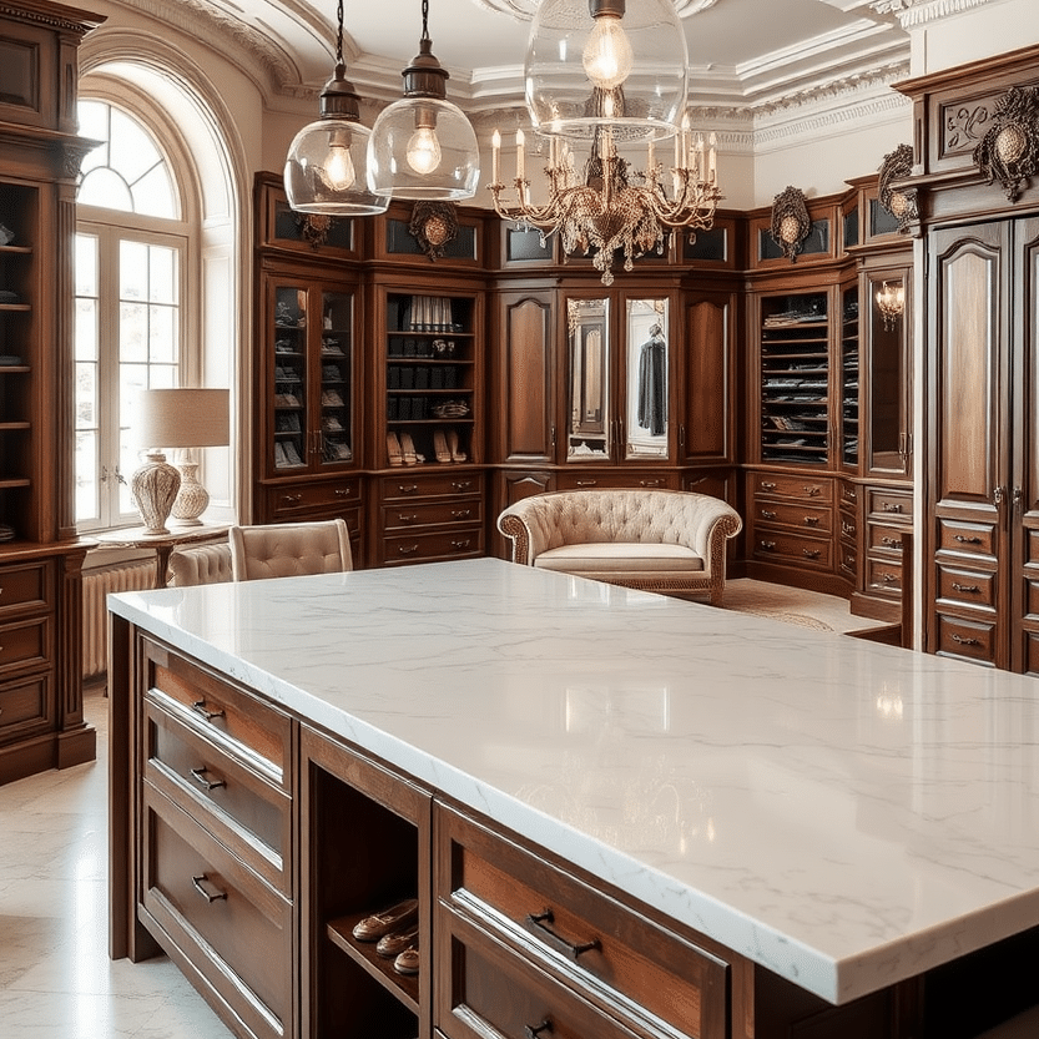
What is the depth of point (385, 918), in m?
1.977
